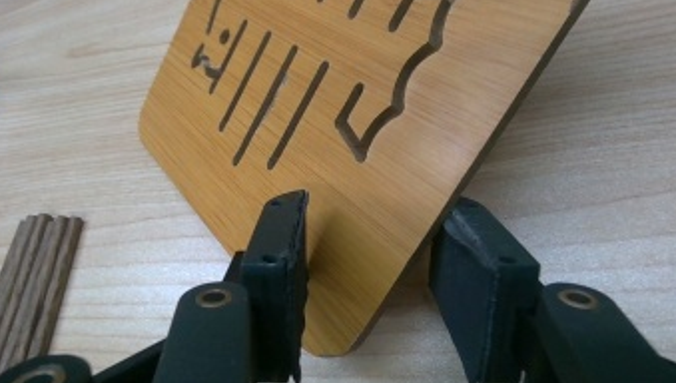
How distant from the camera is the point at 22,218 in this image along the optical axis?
0.614 feet

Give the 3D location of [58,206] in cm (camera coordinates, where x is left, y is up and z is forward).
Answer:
(12.0, -0.6, 18.3)

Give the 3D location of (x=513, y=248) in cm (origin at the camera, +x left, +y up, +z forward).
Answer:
(-3.0, -1.0, 7.4)

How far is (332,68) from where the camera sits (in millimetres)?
102

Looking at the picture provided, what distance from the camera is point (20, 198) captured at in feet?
0.631

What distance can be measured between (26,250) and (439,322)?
164mm

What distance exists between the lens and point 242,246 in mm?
124

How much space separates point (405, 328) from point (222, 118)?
87mm

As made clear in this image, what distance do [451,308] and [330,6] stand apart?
0.074 metres

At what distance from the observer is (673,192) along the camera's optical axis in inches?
4.53

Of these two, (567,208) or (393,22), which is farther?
(567,208)

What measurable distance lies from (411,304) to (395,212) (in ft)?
0.150

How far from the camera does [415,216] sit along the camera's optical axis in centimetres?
8.5

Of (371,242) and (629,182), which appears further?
(629,182)

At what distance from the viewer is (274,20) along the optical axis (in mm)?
124

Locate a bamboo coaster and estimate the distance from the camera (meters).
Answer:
(381,70), 0.093 meters

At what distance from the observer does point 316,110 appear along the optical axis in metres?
0.105

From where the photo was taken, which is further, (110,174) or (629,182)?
(110,174)
